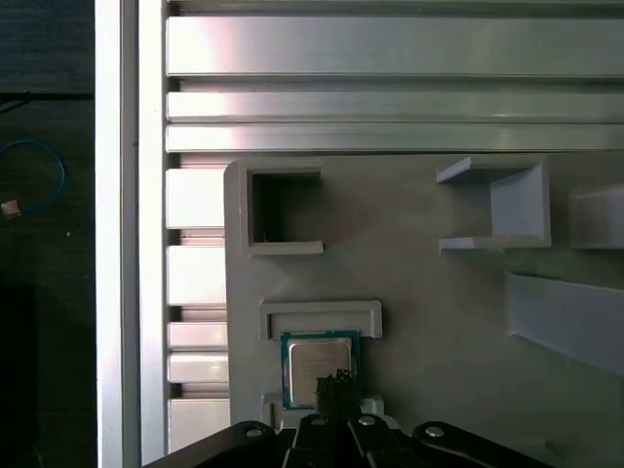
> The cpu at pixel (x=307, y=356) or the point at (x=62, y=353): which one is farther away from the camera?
point at (x=62, y=353)
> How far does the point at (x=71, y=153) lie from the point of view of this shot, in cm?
105.4
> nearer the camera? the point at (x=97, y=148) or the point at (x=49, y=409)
point at (x=97, y=148)
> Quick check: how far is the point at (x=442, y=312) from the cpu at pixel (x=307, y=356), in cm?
7.2
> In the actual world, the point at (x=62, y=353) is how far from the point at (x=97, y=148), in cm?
107.6
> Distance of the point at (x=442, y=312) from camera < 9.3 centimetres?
no
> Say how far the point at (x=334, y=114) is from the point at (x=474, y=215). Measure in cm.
8.9
